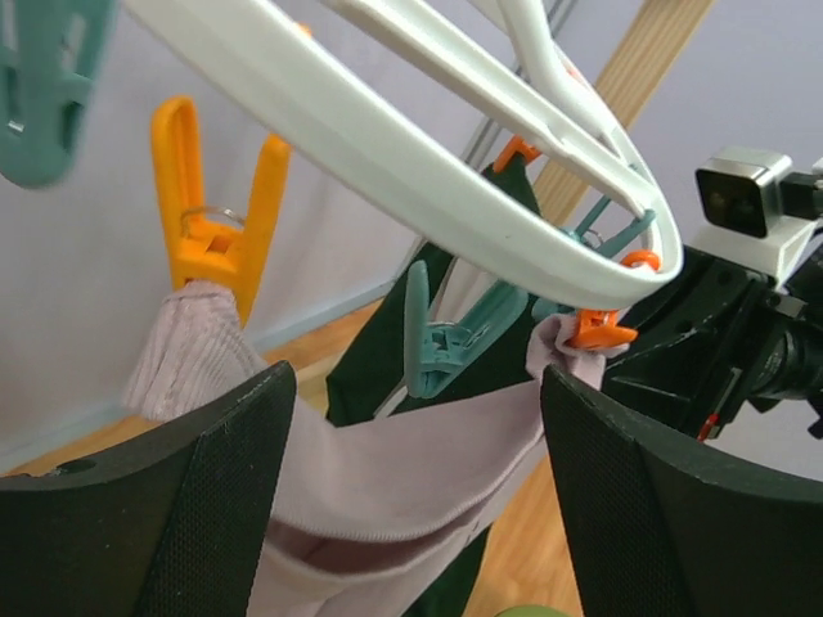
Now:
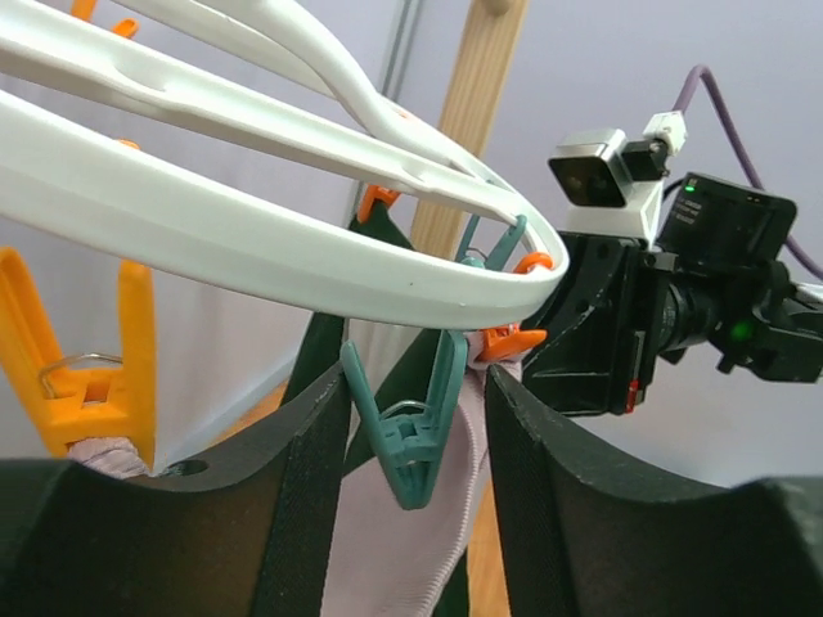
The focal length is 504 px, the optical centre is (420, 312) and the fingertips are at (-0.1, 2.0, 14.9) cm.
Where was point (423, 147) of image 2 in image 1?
[582, 111]
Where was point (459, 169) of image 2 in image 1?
[606, 144]
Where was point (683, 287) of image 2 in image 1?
[799, 337]
